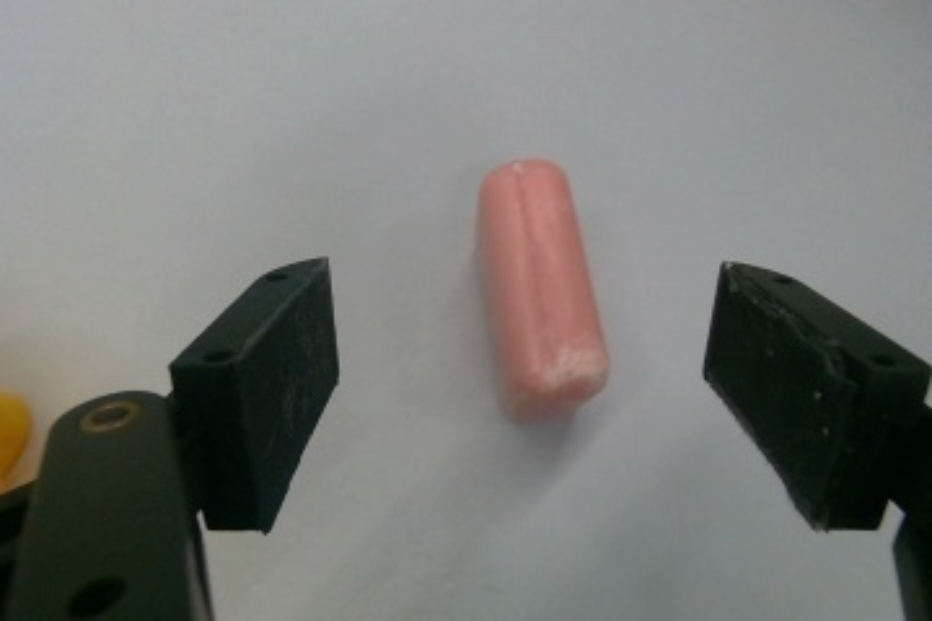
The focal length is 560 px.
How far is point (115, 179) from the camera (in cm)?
23.1
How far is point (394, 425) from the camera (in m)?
0.20
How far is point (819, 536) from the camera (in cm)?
19.3
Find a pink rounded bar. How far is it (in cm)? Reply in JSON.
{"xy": [542, 306], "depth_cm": 16.2}
